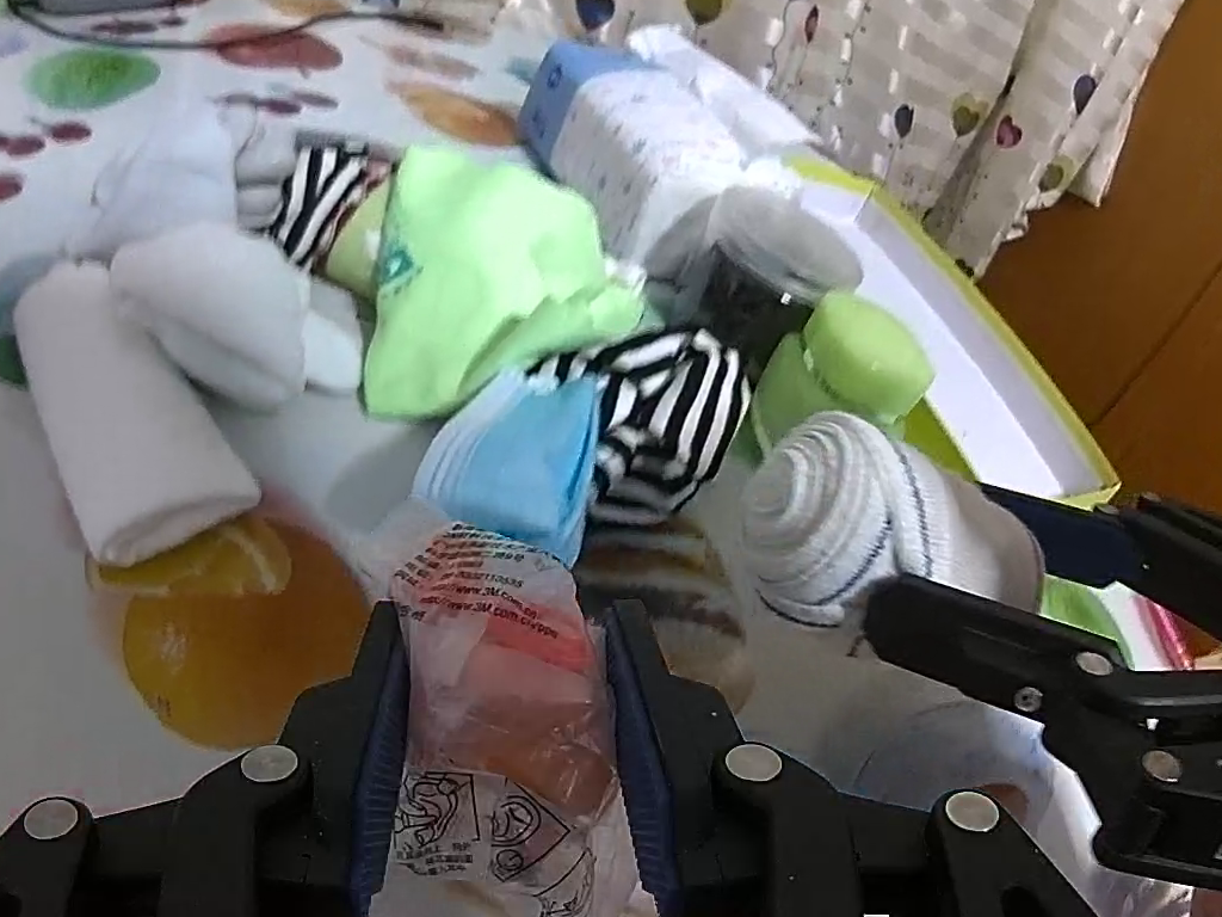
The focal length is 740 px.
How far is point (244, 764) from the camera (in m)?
0.075
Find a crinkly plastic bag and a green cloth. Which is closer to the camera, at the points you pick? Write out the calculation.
Crinkly plastic bag: at (507, 799), depth ~ 9.7 cm
Green cloth: at (494, 276), depth ~ 23.4 cm
Comparison: 9.7 < 23.4
Answer: crinkly plastic bag
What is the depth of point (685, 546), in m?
0.228
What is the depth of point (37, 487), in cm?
17.4
